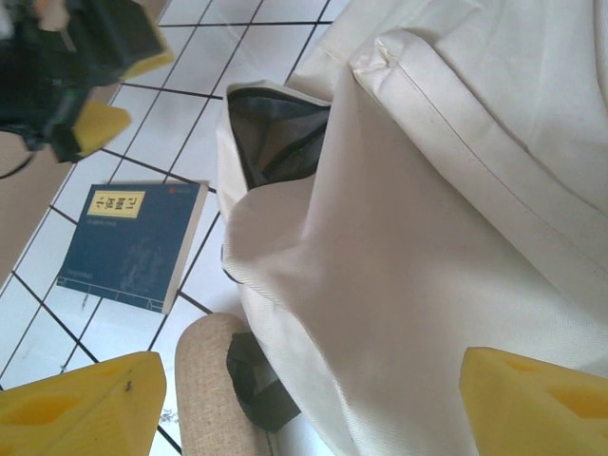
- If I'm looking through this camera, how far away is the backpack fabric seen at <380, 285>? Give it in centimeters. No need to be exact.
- 19 cm.
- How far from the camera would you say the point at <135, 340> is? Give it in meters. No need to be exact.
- 0.35 m.
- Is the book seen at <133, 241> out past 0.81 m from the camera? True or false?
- False.
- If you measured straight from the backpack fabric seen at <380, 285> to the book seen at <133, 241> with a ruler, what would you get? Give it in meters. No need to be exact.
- 0.29 m.
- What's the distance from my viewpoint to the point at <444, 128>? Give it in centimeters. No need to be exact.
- 22 cm.
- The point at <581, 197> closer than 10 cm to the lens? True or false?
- False.
